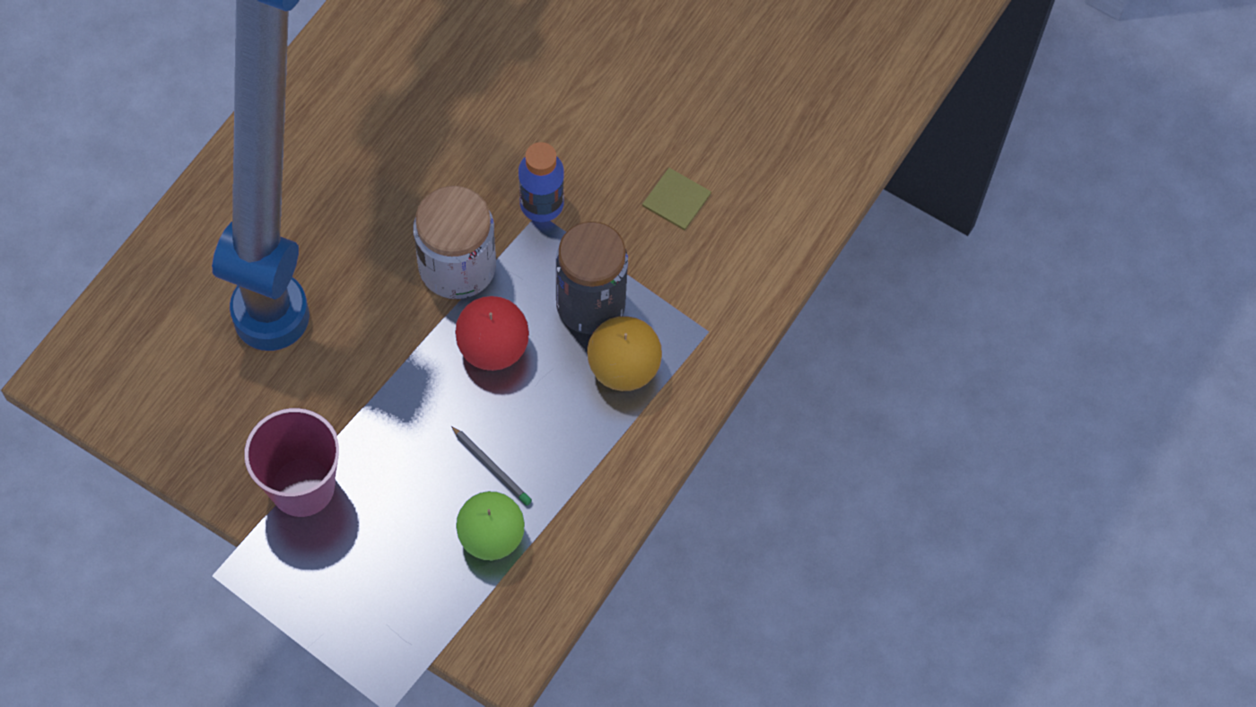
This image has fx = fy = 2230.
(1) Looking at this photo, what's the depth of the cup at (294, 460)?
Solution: Somewhere near 7.0 feet.
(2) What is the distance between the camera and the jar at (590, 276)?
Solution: It's roughly 6.8 feet from the lens.
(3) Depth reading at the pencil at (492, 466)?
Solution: I'd say 7.0 feet.
